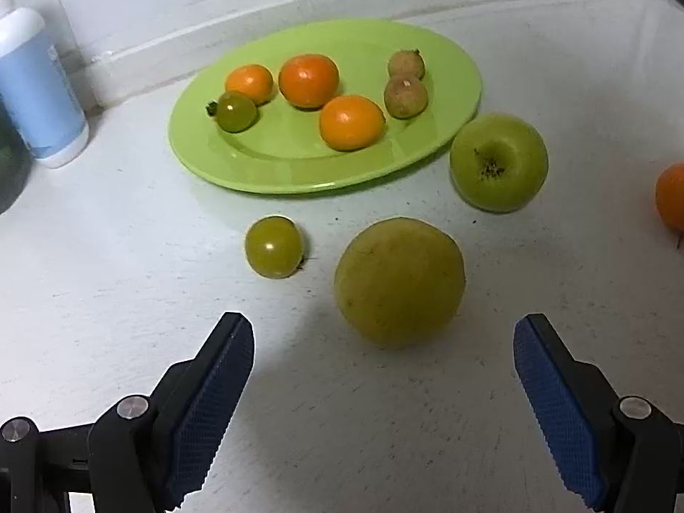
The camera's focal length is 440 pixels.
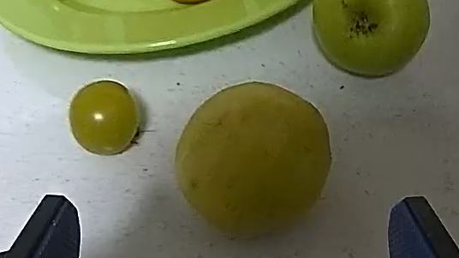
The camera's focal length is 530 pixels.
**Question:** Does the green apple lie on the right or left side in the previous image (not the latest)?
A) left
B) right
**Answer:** B

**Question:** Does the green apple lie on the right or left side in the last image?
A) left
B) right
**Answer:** B

